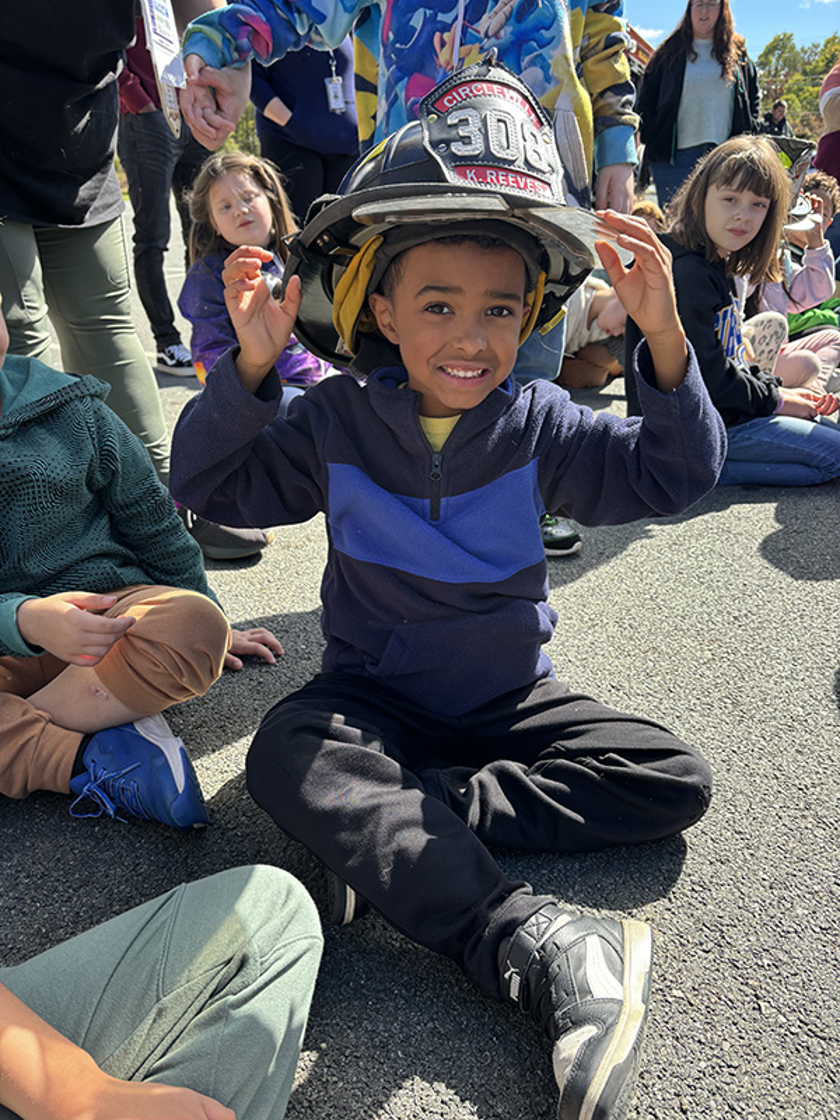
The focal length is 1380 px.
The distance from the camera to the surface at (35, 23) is 1.6 m.
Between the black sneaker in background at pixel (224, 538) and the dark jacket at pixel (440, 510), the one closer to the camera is the dark jacket.
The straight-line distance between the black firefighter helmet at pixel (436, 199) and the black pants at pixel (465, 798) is 0.6 m.
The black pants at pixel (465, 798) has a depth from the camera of 1.3 m.
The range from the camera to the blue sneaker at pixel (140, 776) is 1.4 m.
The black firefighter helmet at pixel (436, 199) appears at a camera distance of 1.3 m.
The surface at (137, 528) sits 1.5 m from the camera.
